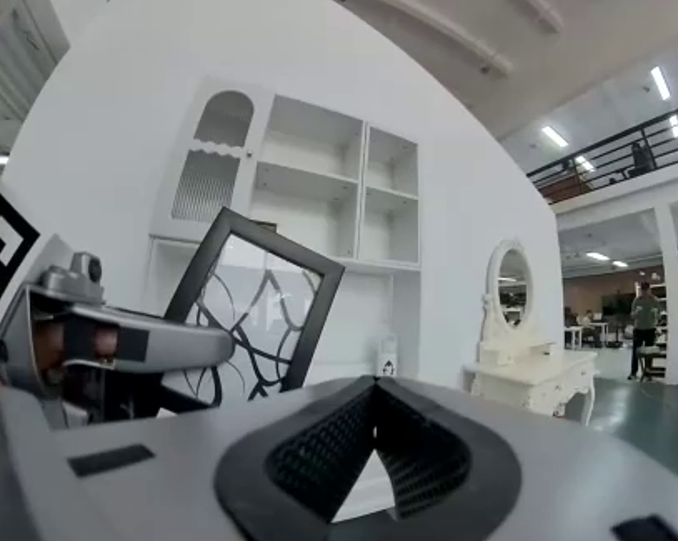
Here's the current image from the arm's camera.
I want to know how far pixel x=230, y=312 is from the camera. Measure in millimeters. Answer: approximately 181 millimetres
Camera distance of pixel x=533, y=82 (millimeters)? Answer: approximately 3151 millimetres
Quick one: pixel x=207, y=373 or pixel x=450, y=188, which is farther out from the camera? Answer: pixel x=450, y=188
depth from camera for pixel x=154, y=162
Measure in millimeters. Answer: approximately 760 millimetres
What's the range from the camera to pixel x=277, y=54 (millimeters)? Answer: approximately 1072 millimetres
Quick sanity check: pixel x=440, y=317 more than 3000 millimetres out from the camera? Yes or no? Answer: no
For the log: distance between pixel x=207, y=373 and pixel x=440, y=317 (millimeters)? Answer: approximately 1312 millimetres
